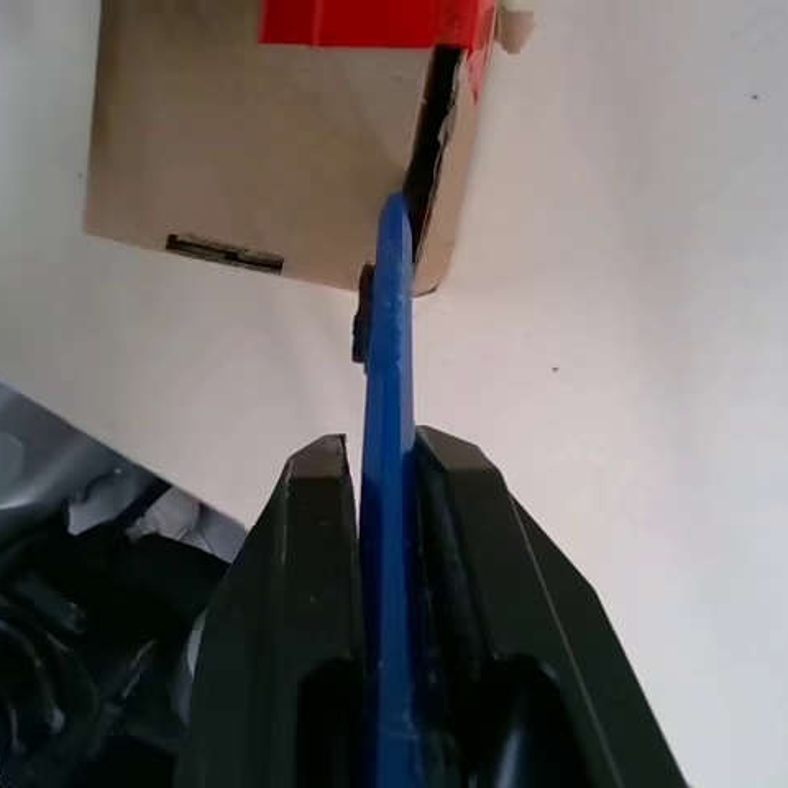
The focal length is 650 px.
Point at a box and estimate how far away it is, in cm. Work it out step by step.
Pixel: (248, 155)
Opposite edges: (250, 269), (292, 46)
Apparent size = √((292 − 250)² + (269 − 46)²) = 227 px
Actual size ≈ 4.9 cm
Depth = focal length × actual size / apparent size = 650 × 4.9 / 227 = 14.0 cm
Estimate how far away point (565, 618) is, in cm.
6.2
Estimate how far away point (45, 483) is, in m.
0.42
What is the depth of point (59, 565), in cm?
38.3
